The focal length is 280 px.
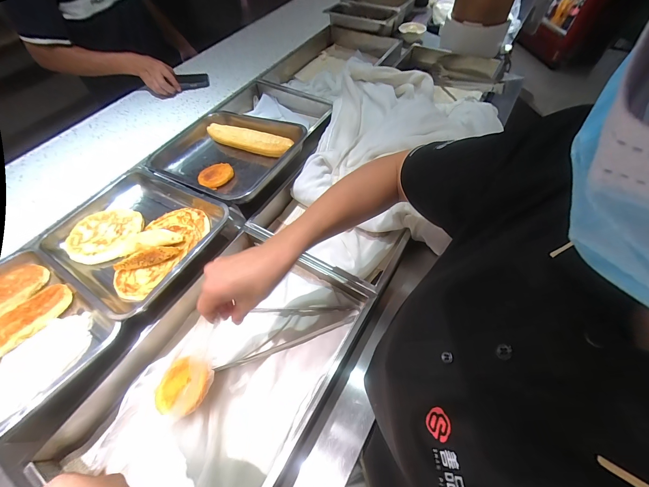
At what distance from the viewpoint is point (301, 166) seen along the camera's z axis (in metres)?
0.639

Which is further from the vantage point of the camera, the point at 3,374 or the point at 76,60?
the point at 76,60

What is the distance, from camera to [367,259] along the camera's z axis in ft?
1.921

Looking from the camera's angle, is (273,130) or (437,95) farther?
(437,95)

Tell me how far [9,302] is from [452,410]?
69.6 centimetres

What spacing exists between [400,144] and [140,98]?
2.689 feet

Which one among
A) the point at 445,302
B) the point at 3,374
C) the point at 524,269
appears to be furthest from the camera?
the point at 3,374

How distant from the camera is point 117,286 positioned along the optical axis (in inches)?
19.20

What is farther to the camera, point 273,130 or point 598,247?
point 273,130

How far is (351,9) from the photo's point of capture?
41.69 inches

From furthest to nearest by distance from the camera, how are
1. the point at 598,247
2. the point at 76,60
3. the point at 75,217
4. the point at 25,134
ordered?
the point at 25,134 → the point at 76,60 → the point at 75,217 → the point at 598,247

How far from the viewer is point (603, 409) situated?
0.384 ft

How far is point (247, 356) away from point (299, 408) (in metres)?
0.122

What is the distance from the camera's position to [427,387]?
21.1 cm

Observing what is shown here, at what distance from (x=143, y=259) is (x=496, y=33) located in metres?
1.248

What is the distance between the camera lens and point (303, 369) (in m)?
0.472

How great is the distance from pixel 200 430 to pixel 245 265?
11.71 inches

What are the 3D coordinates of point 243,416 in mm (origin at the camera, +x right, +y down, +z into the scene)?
(-130, 276, 441)

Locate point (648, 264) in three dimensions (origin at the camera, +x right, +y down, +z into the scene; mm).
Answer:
(68, 4, 58)

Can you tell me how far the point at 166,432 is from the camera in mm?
433

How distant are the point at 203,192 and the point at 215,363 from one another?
0.327 metres

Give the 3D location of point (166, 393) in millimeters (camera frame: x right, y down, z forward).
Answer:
(-241, 227, 419)

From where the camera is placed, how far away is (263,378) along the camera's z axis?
47.2cm
